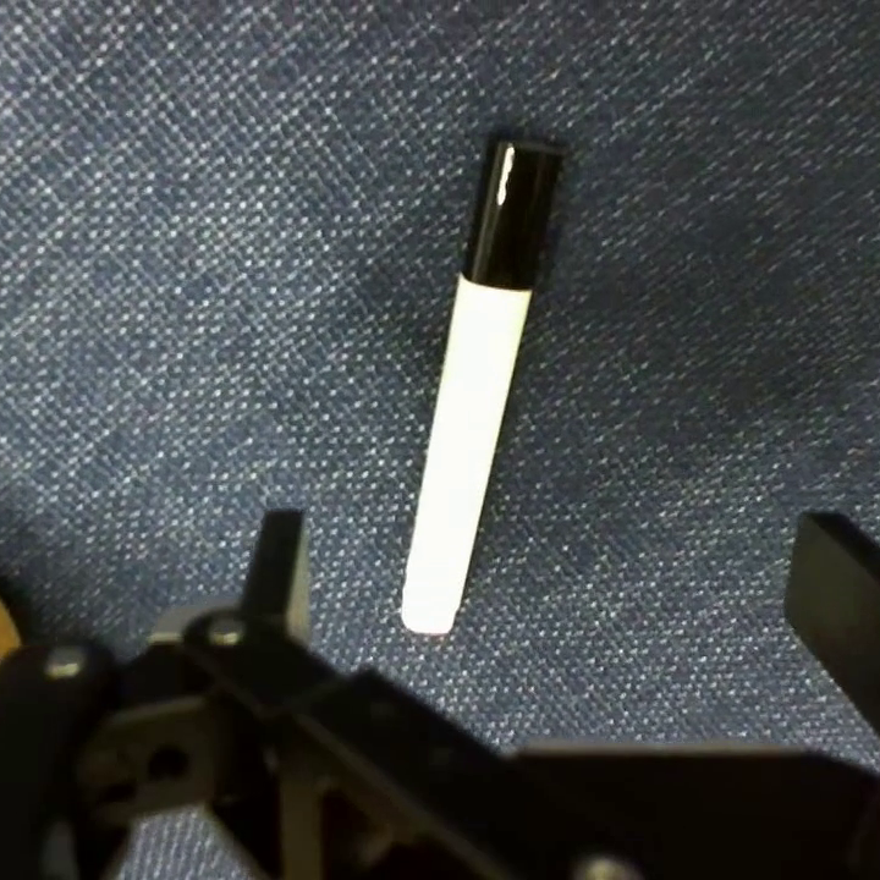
Ignore everything else; how wide is the marker seen at (498, 276)?
Answer: 0.016 meters
How far into the scene is the marker seen at (498, 276), counting from the camera?
Answer: 0.205 meters
